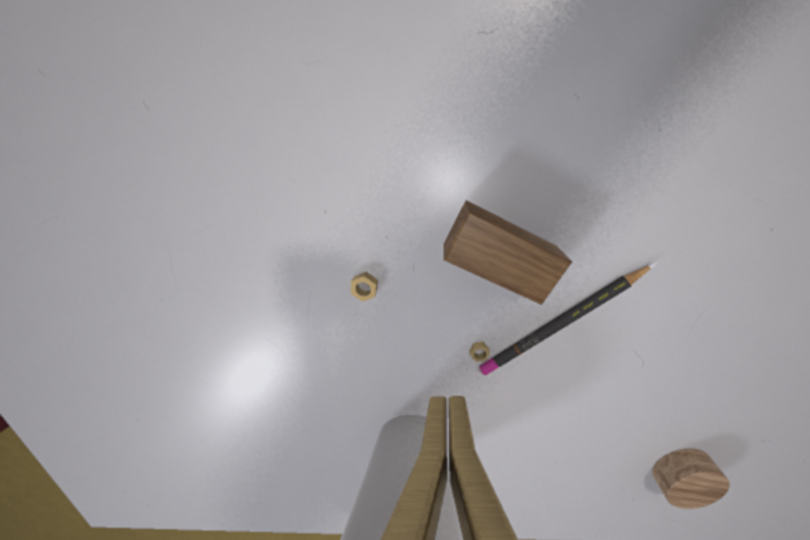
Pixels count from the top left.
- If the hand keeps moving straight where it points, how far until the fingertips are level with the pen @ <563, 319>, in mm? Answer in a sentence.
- The pen @ <563, 319> lies ahead of the gripper tips, along the gripper axis, by 103 millimetres.
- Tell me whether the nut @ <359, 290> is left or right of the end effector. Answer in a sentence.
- To bring the tool in line with the nut @ <359, 290>, nudge it left.
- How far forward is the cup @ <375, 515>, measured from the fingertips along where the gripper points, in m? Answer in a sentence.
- Depth-wise, along the approach, the cup @ <375, 515> lies in front of the fingers by 0.023 metres.
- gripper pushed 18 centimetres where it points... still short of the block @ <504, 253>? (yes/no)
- no
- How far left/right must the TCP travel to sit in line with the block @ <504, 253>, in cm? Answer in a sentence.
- In the left-right direction, the block @ <504, 253> is displaced from the claw by 3.1 centimetres to the right.
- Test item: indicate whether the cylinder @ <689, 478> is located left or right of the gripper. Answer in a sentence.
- The lateral correction needed for the cylinder @ <689, 478> is to the right.
